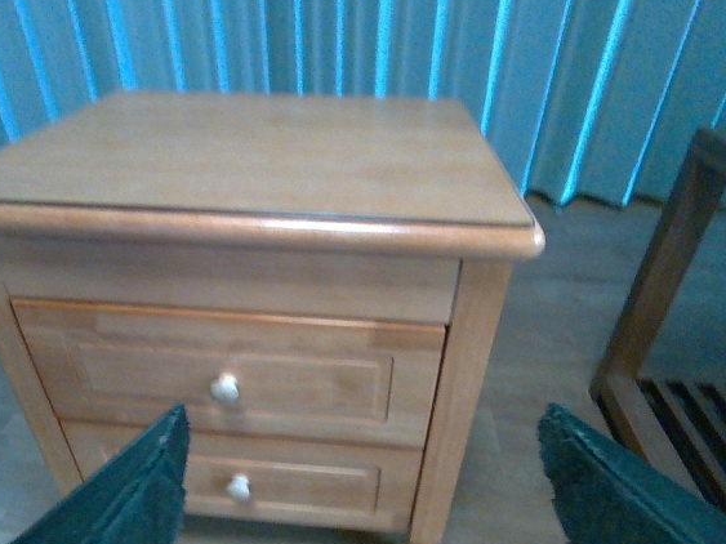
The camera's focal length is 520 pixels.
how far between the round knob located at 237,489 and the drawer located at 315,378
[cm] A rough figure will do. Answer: ~18 cm
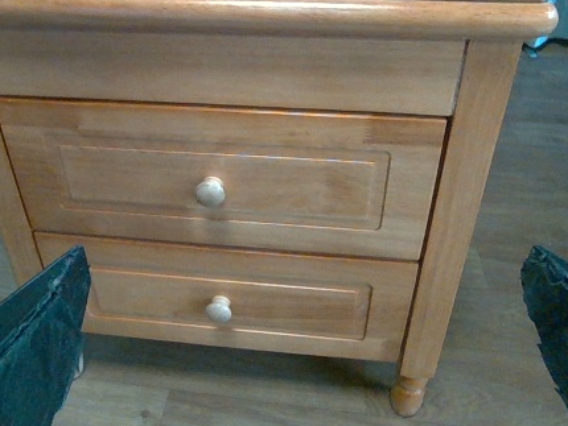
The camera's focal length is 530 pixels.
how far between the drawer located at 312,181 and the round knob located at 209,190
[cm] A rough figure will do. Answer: ~9 cm
